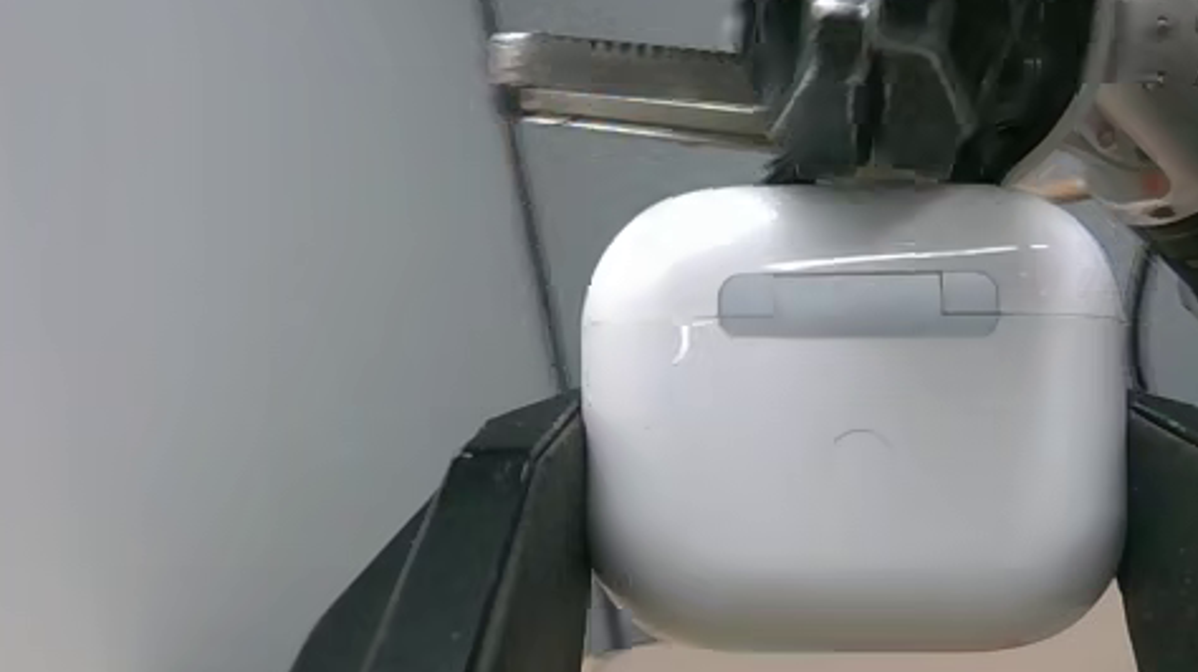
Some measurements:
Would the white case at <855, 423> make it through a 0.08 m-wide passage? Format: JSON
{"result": true}

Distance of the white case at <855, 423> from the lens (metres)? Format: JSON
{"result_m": 0.09}

